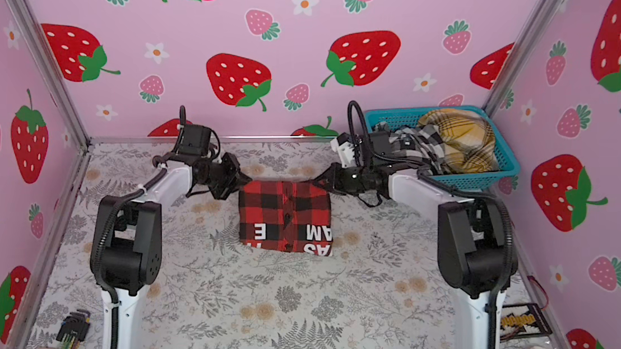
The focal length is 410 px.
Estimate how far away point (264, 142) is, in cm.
122.2
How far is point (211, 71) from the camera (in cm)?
110.0
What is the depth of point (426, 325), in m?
0.884
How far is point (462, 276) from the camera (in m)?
0.585
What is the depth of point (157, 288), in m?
0.935
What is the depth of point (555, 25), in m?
0.946
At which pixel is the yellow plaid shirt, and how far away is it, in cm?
(469, 140), 108.6 cm
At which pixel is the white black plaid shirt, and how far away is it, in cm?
(422, 144), 110.0 cm
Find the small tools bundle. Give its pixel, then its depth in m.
(74, 330), 0.853 m
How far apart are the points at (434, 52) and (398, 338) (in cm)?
70.9
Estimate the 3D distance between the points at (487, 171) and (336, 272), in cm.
48.1
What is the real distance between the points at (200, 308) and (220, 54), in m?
0.628
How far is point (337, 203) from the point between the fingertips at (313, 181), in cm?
10.7
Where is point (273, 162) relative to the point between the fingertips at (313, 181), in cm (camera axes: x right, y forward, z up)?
-9.3, 14.7, 5.6
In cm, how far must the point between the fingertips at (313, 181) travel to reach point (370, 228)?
18.8
